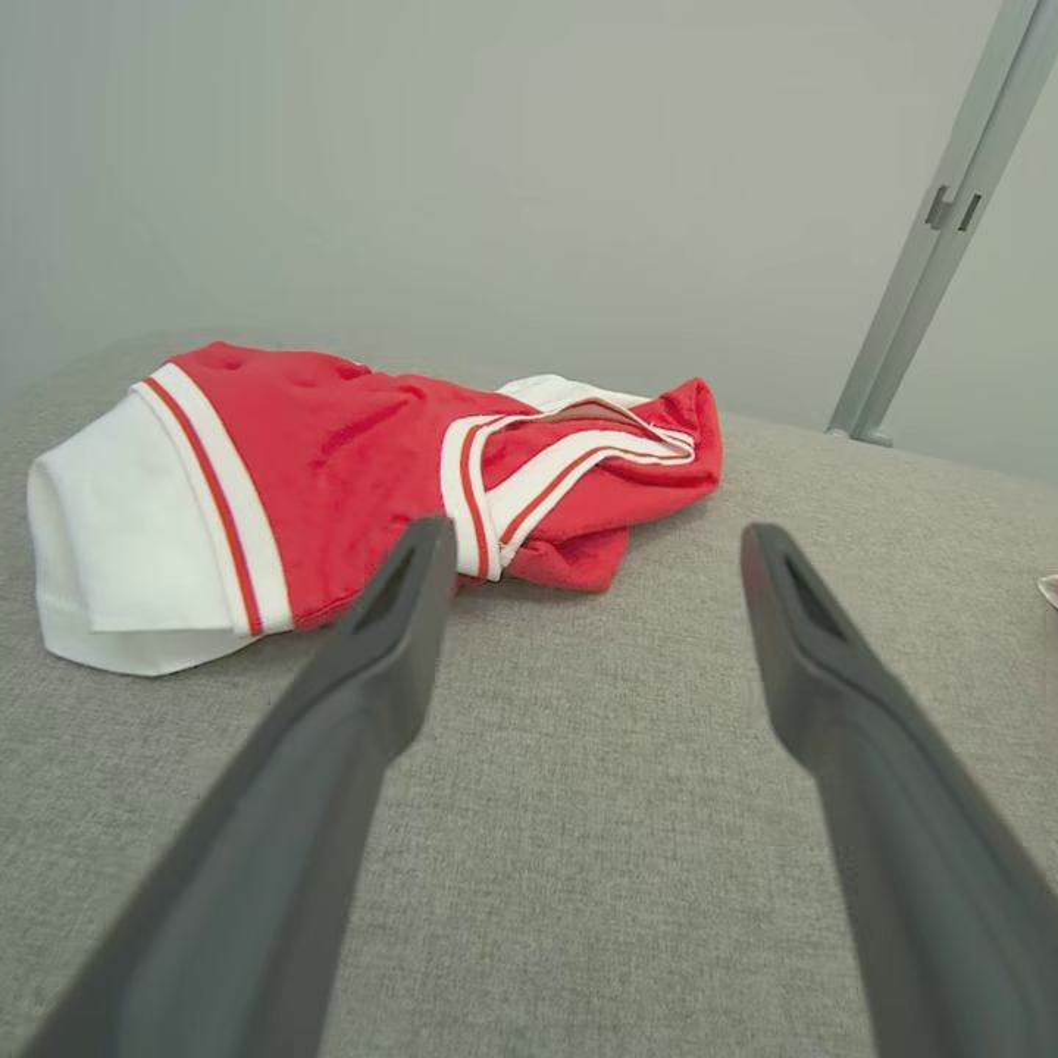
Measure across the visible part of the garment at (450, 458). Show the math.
Actual size: about 28.8 cm
Edge pixels: (34, 537), (714, 408)
Size in pixels = sqrt((714 - 34)^2 + (537 - 408)^2) = 692 px
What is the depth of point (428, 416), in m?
0.274
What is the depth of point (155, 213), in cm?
66.2
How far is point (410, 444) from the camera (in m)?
0.259
